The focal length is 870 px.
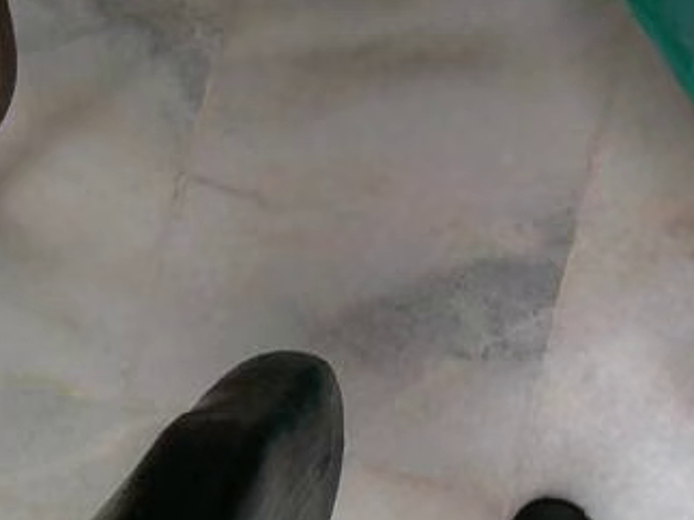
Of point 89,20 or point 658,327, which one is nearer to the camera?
point 658,327

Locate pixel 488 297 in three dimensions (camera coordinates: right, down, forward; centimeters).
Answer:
(10.8, 3.0, 65.0)

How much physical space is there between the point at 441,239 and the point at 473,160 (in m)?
0.067

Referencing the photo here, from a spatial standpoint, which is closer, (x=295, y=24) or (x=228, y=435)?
(x=228, y=435)

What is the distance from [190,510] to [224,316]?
25.33 inches

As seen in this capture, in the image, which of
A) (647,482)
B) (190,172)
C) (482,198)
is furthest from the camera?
(190,172)

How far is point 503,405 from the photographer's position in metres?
0.630

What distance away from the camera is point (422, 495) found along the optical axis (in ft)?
2.075

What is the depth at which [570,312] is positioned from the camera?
0.631m

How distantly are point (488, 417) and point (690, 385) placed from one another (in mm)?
149

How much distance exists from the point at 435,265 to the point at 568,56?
19.4 cm

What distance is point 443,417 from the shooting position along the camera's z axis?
0.640 meters

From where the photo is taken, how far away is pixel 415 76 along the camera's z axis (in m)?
0.701

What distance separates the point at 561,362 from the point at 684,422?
98 mm

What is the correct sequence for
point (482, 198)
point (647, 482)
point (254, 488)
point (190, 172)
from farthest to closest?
point (190, 172), point (482, 198), point (647, 482), point (254, 488)

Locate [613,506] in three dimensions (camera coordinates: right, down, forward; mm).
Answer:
(191, 178, 595)

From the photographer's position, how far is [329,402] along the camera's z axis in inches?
3.75

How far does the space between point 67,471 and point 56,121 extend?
0.958ft

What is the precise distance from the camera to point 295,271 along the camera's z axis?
695mm

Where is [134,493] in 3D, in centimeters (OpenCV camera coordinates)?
(-1.7, 1.9, 7.1)

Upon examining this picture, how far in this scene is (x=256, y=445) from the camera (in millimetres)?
74

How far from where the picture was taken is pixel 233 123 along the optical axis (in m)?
0.734

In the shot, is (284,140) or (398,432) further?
(284,140)
